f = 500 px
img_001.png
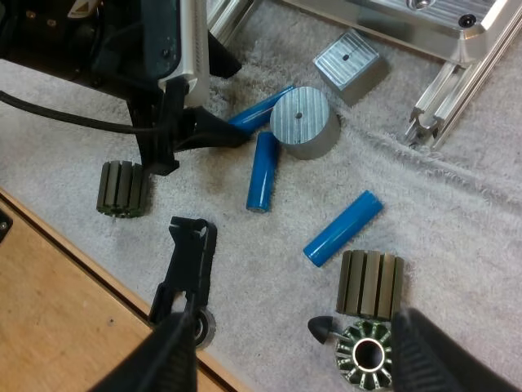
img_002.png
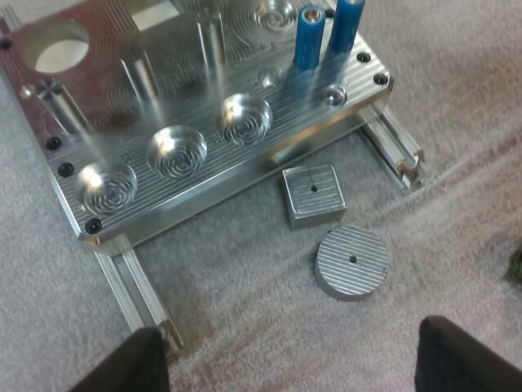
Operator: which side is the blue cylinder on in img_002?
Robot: right
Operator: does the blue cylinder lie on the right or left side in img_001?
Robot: right
